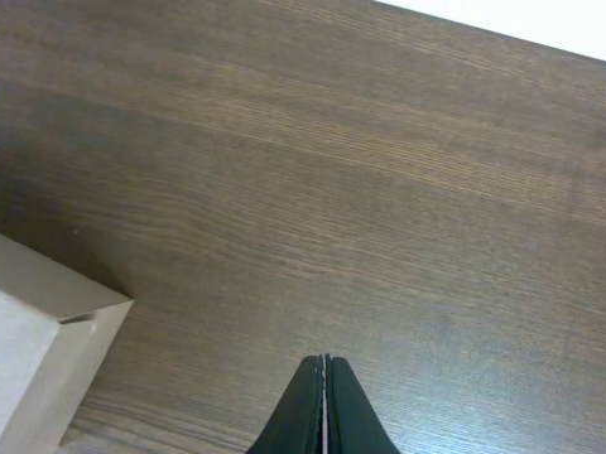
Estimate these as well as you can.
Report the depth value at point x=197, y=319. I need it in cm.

34.0 cm

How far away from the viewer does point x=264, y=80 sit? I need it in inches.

13.9 in

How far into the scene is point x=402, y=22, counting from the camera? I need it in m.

0.353 m

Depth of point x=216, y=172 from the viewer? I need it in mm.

348 mm

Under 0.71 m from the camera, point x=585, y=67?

Yes

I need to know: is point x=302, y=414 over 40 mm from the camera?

Yes

